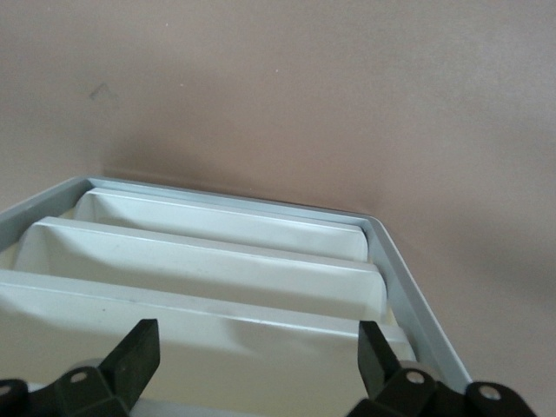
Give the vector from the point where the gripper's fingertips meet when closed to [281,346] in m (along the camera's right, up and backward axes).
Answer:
(0.010, -0.011, -0.020)

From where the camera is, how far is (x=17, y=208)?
0.234m

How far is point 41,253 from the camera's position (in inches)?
9.37

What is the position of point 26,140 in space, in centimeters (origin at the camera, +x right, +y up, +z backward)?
(-23.7, 6.7, -31.1)

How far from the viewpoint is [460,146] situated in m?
0.287

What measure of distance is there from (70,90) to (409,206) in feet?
1.047

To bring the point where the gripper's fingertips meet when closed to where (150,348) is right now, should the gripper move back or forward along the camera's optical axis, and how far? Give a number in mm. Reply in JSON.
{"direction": "back", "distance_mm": 24}

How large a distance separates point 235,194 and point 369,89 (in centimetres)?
14.9

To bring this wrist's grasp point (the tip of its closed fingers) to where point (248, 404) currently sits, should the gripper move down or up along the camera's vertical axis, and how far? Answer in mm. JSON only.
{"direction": "down", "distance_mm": 55}

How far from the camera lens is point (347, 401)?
0.198 m

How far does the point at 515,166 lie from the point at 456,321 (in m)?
0.173

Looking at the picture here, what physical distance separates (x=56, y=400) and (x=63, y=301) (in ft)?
0.308

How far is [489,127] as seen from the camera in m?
0.279

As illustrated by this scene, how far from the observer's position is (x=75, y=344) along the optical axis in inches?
7.46

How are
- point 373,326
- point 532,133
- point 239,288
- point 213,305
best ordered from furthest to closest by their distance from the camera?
point 532,133 > point 239,288 > point 213,305 > point 373,326

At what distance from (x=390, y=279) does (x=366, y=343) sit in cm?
10.3

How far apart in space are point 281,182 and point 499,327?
0.283m

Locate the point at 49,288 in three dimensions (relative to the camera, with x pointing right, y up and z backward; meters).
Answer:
(-0.122, -0.041, -0.177)

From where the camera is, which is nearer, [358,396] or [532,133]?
[358,396]

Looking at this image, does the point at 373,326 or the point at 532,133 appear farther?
the point at 532,133

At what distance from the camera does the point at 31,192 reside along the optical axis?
33.2cm

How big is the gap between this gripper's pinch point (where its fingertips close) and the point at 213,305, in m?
0.035

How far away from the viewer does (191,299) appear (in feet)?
0.606

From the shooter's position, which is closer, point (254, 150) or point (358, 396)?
point (358, 396)

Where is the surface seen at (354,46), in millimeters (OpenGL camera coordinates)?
(57, 130, -262)

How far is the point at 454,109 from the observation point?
0.275 m

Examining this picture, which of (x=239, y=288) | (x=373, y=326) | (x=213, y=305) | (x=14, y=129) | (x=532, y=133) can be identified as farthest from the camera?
(x=14, y=129)
